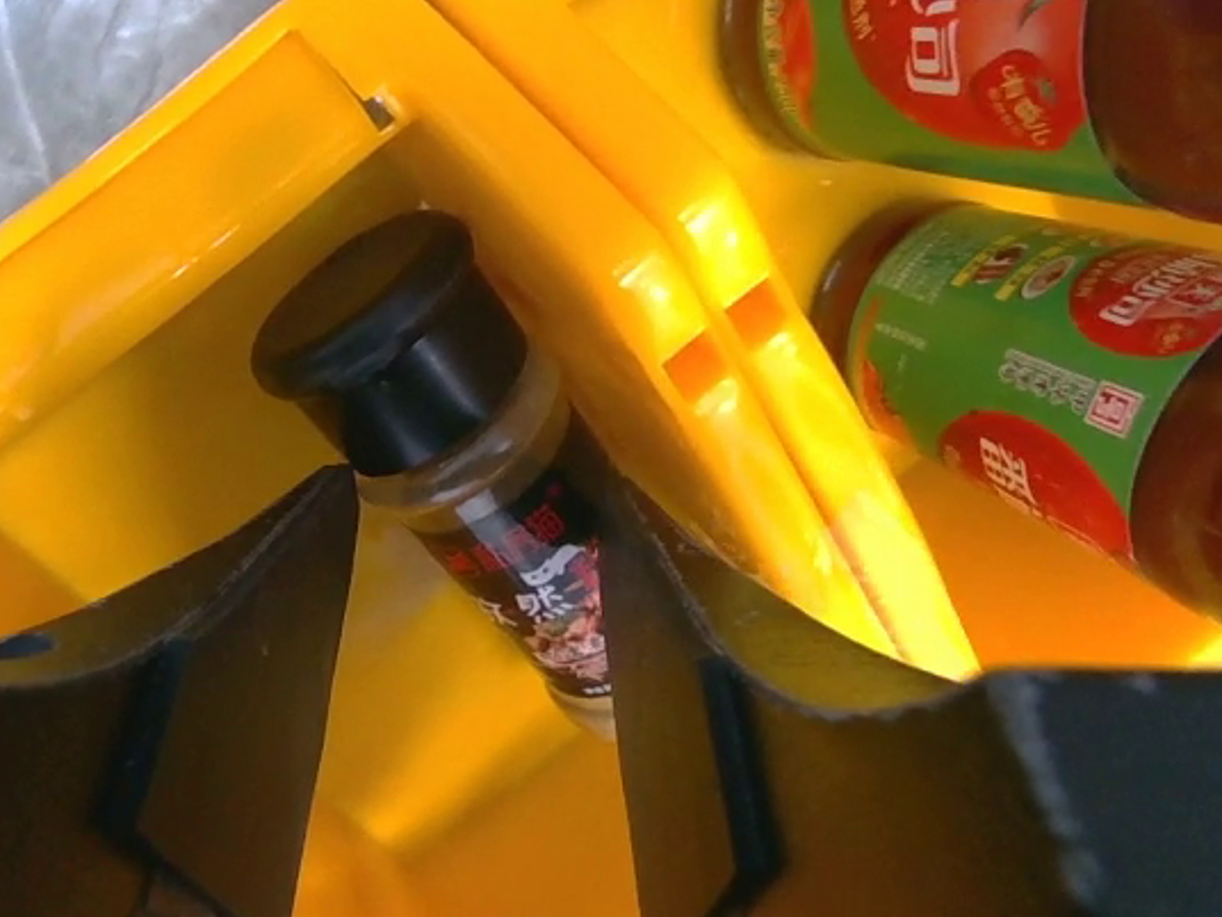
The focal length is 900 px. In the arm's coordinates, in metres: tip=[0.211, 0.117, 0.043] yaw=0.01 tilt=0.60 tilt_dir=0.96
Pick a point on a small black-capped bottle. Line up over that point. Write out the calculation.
Small black-capped bottle: at (393, 343)
Going straight down, the gripper lands at: (474, 490)
Error right in the image ~ -0.017 m
Error up in the image ~ 0.033 m
Image right, in the arm's axes = (cos(yaw), sin(yaw)) = (cos(0.01), sin(0.01)) = (1.000, 0.010)
Image up, in the arm's axes = (-sin(yaw), cos(yaw)) = (-0.010, 1.000)
Move = error right * image right + error up * image up = -0.017 * (1.000, 0.010) + 0.033 * (-0.010, 1.000) = (-0.017, 0.033) m
Target = tip + move = (0.211, 0.117) + (-0.017, 0.033) = (0.194, 0.150) m
Length of the move = sqrt((-0.017)**2 + 0.033**2) = 0.037 m
Lined up already (within 0.02 m)? 0.037 >= 0.02, so no
